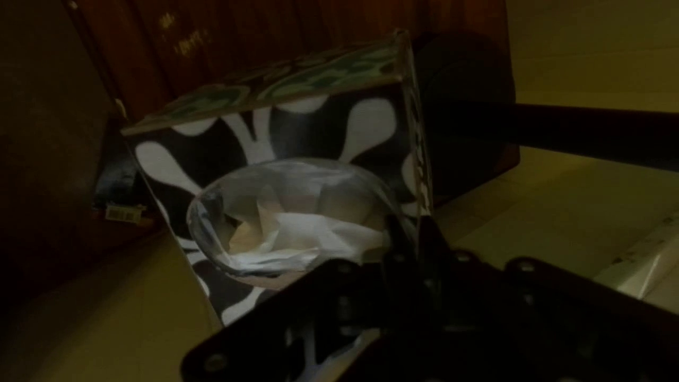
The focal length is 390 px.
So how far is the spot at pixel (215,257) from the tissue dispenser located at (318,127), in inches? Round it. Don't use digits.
three inches
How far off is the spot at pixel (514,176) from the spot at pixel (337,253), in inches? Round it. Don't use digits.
sixteen inches
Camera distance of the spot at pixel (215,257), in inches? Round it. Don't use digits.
seven inches
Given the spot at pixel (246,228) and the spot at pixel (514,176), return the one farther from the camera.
the spot at pixel (514,176)
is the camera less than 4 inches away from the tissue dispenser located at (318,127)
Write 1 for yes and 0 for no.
0
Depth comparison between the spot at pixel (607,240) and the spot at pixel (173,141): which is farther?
the spot at pixel (607,240)
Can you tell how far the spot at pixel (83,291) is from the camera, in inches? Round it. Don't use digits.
twenty-six inches
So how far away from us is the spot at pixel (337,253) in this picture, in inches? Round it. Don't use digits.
six inches
